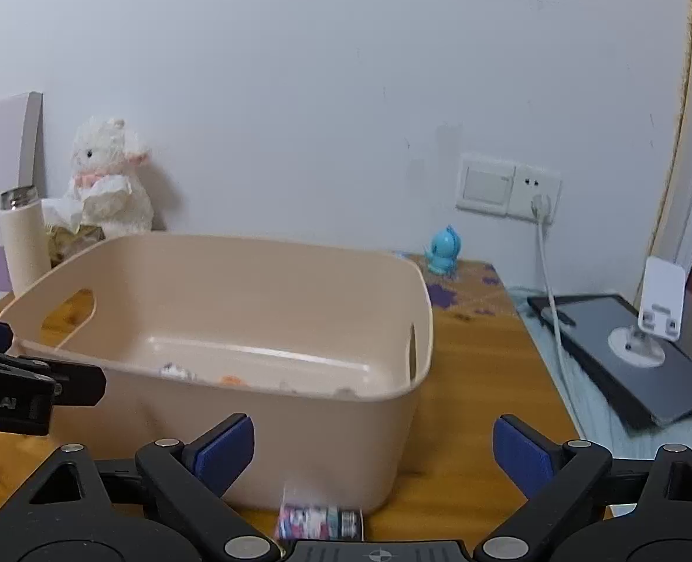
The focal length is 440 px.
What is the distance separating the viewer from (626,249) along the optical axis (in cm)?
68.7

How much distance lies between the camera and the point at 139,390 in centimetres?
20.2

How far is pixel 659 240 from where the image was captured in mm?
659

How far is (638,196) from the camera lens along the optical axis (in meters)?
0.64

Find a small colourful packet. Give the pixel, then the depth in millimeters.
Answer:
(318, 521), 230 millimeters

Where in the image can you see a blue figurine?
[444,251]

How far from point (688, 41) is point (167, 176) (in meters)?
0.95

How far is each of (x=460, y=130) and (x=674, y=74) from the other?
422 mm

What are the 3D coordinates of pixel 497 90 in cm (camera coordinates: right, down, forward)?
(22.7, -30.0, 60.3)

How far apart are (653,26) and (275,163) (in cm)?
69.5

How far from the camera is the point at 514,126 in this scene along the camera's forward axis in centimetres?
62.4

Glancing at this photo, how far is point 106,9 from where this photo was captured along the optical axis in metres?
0.57

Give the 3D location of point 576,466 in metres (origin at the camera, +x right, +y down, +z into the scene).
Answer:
(0.047, 0.037, 0.074)

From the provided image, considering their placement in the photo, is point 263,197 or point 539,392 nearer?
point 539,392

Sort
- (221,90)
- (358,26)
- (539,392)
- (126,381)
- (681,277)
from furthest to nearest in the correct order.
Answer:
(221,90) > (358,26) > (681,277) > (539,392) > (126,381)

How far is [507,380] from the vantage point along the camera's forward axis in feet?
1.34

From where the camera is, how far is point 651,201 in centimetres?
64.2

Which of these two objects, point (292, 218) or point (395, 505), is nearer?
point (395, 505)
